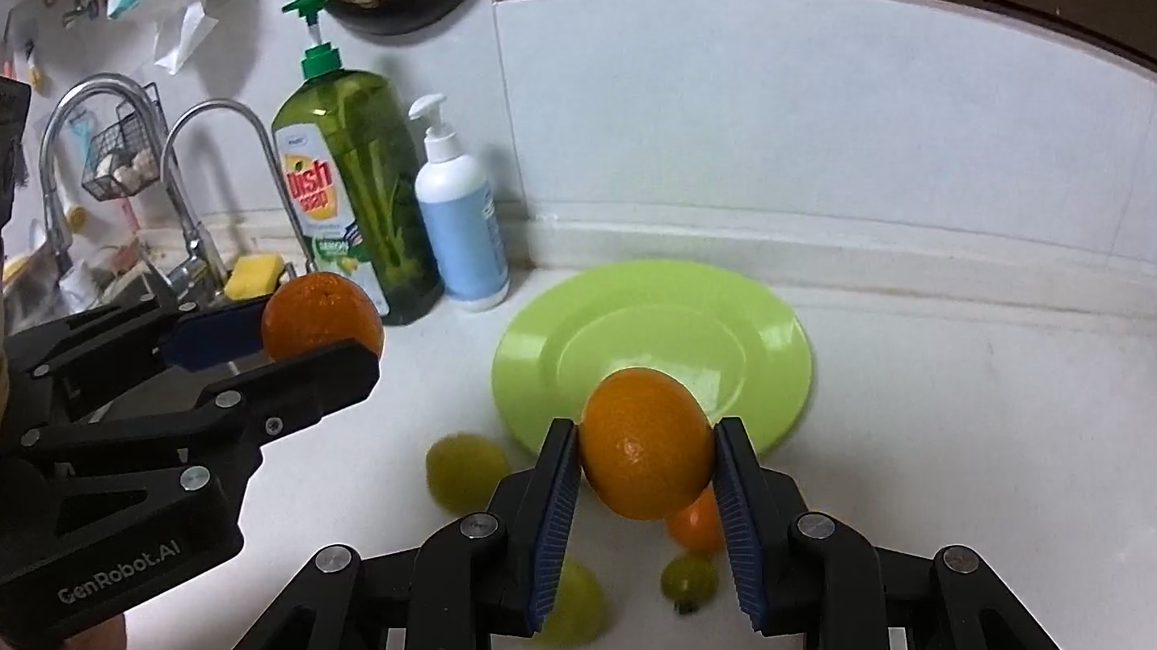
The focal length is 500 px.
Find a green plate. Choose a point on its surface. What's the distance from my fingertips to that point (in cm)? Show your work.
Where the fingertips would meet: pixel (649, 434), depth ≈ 12.9 cm
Green plate: pixel (655, 325), depth ≈ 38.5 cm
Forward = object depth - fingertip depth = 38.5 - 12.9 = 25.6 cm
Right of the fingertips ≈ 0.7 cm
Down from the fingertips ≈ -1.5 cm
Total distance = sqrt(forward^2 + right^2 + down^2) = sqrt(25.6^2 + 0.7^2 + (-1.5)^2) = 25.7 cm
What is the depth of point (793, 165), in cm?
37.7
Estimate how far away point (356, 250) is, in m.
0.355
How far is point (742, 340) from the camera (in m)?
0.359
